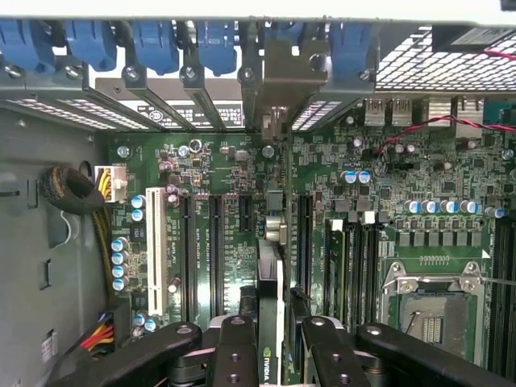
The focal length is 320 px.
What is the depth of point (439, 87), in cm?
17.9
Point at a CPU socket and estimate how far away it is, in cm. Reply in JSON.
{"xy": [431, 302], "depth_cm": 22.9}
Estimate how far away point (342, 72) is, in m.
0.108
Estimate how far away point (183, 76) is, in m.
0.110
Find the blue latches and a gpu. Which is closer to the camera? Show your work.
Blue latches: pixel (152, 45), depth: about 9.6 cm
Gpu: pixel (272, 282), depth: about 13.2 cm
Compare the depths: 9.6 < 13.2
Answer: blue latches
